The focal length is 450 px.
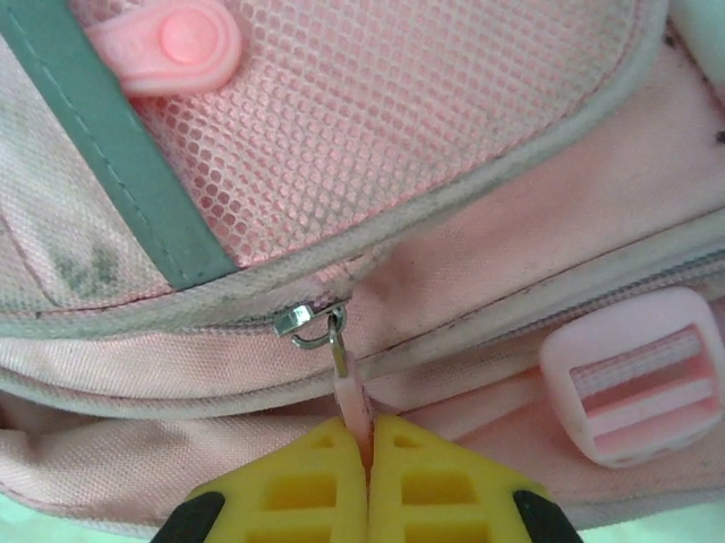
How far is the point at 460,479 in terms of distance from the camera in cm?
6.9

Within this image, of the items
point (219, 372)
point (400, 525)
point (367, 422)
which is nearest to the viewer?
point (400, 525)

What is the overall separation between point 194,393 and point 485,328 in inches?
2.81

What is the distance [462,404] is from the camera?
4.81 inches

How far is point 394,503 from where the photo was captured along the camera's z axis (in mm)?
61

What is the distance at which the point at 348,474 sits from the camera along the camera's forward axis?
0.068 metres

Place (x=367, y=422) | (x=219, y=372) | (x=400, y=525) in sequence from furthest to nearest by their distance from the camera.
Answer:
(x=219, y=372) > (x=367, y=422) > (x=400, y=525)

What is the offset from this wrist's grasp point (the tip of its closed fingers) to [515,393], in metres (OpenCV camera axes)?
(0.041, -0.003, 0.028)

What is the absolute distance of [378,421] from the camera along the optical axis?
87mm

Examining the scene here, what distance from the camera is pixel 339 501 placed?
0.202ft

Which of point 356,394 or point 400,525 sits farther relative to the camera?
point 356,394

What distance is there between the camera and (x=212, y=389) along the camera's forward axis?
106 mm

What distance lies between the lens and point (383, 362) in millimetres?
112

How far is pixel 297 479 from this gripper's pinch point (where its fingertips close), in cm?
2.6

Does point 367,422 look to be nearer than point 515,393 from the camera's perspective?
Yes

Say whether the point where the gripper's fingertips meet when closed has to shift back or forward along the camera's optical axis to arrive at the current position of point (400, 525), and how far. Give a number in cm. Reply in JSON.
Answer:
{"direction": "back", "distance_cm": 3.7}

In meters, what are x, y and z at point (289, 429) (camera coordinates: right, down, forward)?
(-0.019, 0.039, 0.114)

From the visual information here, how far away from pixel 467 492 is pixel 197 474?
0.241ft

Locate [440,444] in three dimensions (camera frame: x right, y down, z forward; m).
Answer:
(0.014, 0.029, 0.078)

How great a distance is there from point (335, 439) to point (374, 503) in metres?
0.021

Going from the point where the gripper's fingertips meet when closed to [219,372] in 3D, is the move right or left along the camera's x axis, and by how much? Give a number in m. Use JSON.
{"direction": "left", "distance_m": 0.035}

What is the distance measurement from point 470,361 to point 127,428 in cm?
9.1

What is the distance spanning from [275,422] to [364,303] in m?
0.039

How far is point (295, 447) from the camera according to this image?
77 millimetres

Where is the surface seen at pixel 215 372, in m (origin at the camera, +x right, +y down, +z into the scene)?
(-0.035, 0.023, 0.105)

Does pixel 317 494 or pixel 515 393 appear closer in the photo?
pixel 317 494
